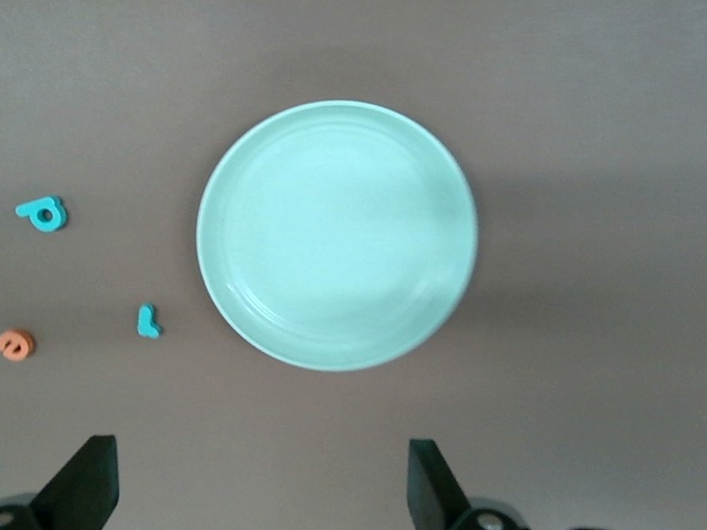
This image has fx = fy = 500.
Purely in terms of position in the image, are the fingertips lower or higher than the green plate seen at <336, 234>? Lower.
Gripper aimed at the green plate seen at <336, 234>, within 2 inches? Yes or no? No.
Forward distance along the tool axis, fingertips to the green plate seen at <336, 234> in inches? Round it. Approximately 9 inches.
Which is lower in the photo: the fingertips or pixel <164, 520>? Pixel <164, 520>.
